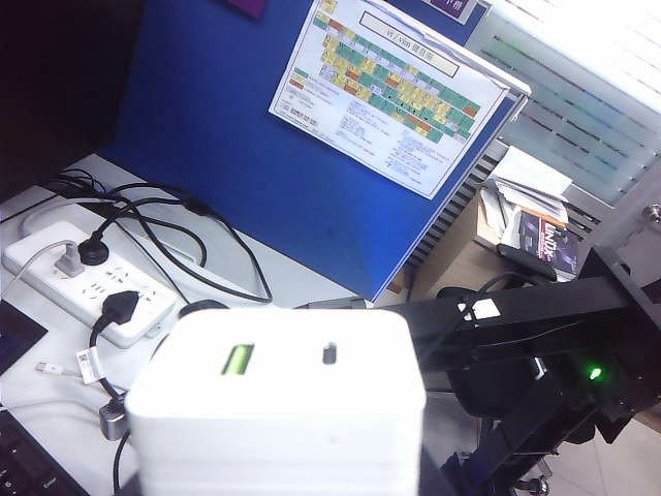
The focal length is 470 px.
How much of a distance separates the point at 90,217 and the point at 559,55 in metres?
1.718

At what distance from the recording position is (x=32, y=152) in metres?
0.450

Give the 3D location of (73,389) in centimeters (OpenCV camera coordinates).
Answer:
(-27.6, 14.5, 49.0)

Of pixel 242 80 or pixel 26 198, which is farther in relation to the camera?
pixel 242 80

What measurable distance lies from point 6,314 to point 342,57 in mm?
526

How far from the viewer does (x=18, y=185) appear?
0.458 metres

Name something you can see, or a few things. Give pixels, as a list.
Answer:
- green port [237,359]
- white charger block [279,403]

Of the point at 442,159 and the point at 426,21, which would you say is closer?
the point at 442,159

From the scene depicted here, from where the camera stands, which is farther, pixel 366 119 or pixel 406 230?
pixel 406 230

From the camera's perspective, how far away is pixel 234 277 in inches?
30.59

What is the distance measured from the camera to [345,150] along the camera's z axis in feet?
2.427

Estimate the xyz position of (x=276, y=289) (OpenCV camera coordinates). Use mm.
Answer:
(-107, 69, 798)

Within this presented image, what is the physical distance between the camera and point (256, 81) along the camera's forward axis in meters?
0.715

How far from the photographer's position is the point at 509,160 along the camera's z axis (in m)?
1.880

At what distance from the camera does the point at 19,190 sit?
462mm

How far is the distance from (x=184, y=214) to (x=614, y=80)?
167.0 cm

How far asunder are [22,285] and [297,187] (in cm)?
41.5

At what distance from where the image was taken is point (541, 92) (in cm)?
181.4
